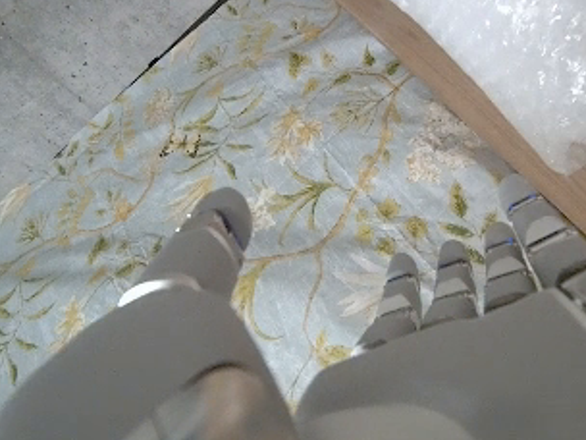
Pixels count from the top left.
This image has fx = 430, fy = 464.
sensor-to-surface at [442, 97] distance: 58.5 cm.
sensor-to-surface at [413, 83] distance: 62.9 cm.
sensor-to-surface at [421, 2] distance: 22.9 cm.
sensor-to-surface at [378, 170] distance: 58.8 cm.
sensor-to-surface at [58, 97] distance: 101.6 cm.
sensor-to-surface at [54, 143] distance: 107.7 cm.
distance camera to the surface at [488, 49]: 19.9 cm.
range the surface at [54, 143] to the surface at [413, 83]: 82.9 cm.
